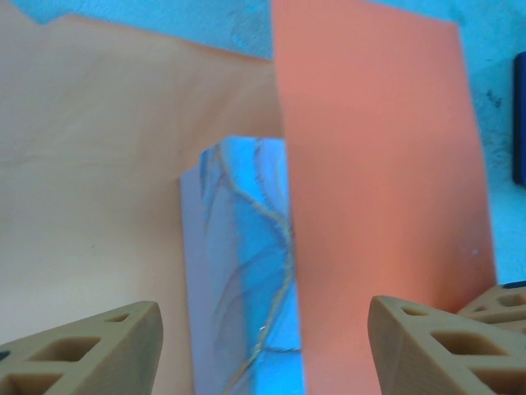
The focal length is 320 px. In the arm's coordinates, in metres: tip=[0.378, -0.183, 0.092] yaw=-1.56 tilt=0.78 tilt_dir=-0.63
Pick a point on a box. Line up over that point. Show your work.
Box: at (238, 271)
Spot straight below the gripper: (254, 309)
Offset right in the picture ≈ -0.005 m
Offset up in the picture ≈ 0.011 m
Picture right, in the arm's axes = (cos(yaw), sin(yaw)) = (cos(-1.56), sin(-1.56)) = (0.011, -1.000)
Picture up, in the arm's axes = (-sin(yaw), cos(yaw)) = (1.000, 0.011)
Move = offset right × picture right + offset up × picture up = -0.005 × (0.011, -1.000) + 0.011 × (1.000, 0.011) = (0.011, 0.005) m
Target = tip + move = (0.378, -0.183) + (0.011, 0.005) = (0.389, -0.178) m
Distance to move = √(0.011² + 0.005²) = 0.012 m
Lined up before the move (within 0.02 m)? 0.012 < 0.02, so yes
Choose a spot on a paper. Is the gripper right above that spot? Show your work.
Paper: at (90, 206)
Spot straight below the gripper: (254, 309)
Offset right in the picture ≈ -0.045 m
Offset up in the picture ≈ 0.035 m
Picture right, in the arm's axes = (cos(yaw), sin(yaw)) = (cos(-1.56), sin(-1.56)) = (0.011, -1.000)
Picture up, in the arm's axes = (-sin(yaw), cos(yaw)) = (1.000, 0.011)
Move = offset right × picture right + offset up × picture up = -0.045 × (0.011, -1.000) + 0.035 × (1.000, 0.011) = (0.035, 0.045) m
Target = tip + move = (0.378, -0.183) + (0.035, 0.045) = (0.413, -0.138) m
Distance to move = √(0.035² + 0.045²) = 0.057 m
Lined up (within 0.02 m)? 0.057 ≥ 0.02, so no
